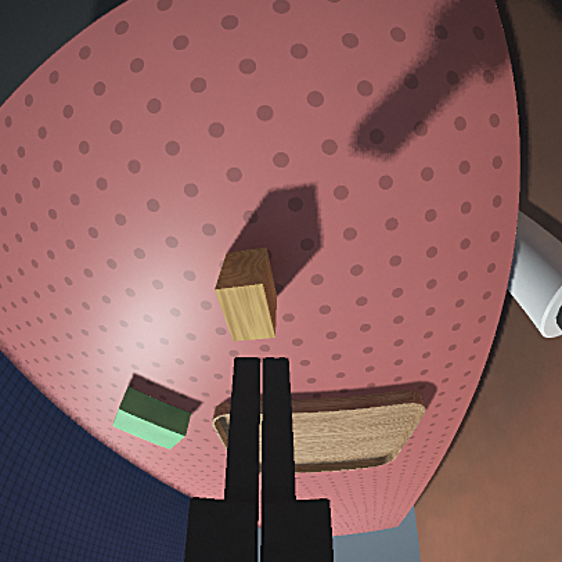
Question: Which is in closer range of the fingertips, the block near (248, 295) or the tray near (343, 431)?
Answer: block

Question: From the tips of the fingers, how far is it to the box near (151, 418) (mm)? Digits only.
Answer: 232

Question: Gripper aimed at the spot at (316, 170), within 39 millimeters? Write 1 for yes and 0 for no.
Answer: 0

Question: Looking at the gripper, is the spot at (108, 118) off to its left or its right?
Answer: left

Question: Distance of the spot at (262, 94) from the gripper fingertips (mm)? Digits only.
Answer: 139

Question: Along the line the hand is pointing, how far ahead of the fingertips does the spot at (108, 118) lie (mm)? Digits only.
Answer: 94

